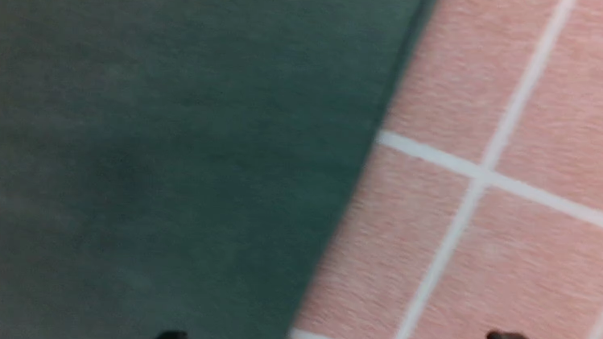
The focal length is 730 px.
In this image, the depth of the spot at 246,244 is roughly 0.147 m.
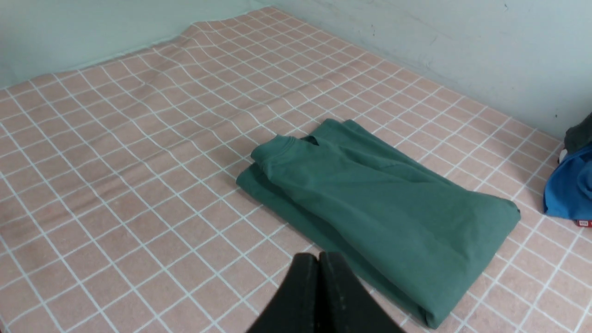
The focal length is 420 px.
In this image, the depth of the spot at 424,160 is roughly 0.697 m.
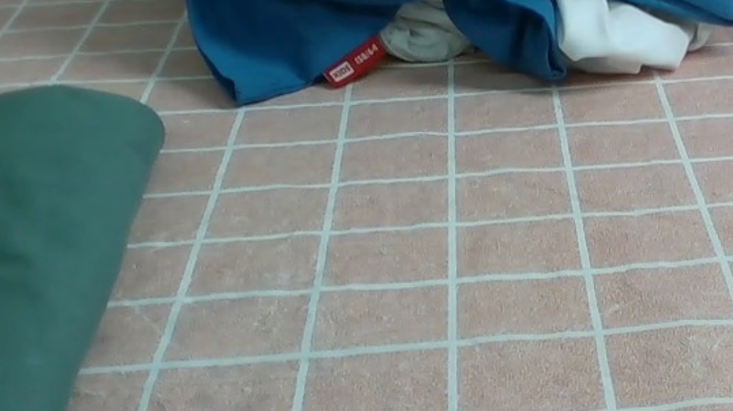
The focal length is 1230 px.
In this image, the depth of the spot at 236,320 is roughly 0.434 m.
